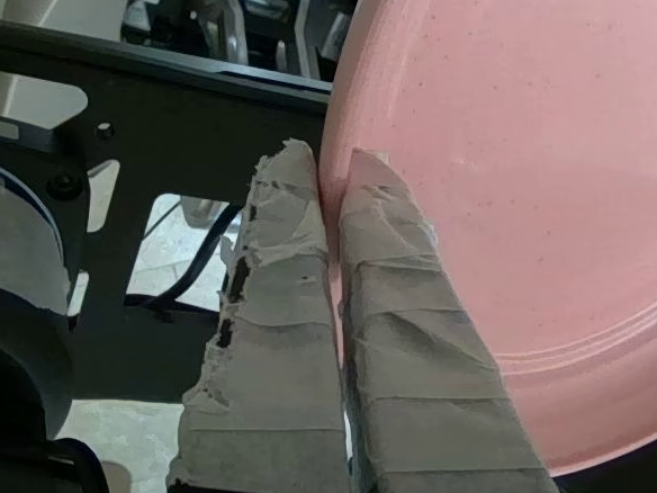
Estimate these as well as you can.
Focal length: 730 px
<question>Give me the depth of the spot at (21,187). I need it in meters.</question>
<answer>around 0.226 metres</answer>
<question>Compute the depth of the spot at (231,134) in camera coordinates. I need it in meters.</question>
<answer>around 0.262 metres</answer>
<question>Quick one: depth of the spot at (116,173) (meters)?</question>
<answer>around 0.261 metres</answer>
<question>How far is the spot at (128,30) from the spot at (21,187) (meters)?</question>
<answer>around 0.727 metres</answer>
